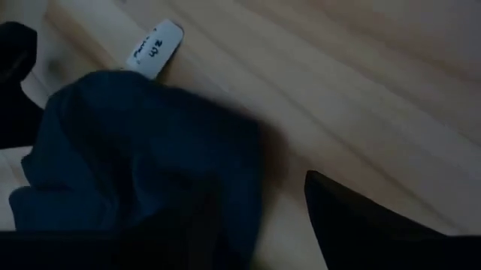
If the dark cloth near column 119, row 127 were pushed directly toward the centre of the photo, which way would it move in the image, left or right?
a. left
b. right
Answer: b.
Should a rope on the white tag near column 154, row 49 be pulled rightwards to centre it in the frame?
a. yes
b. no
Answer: a.
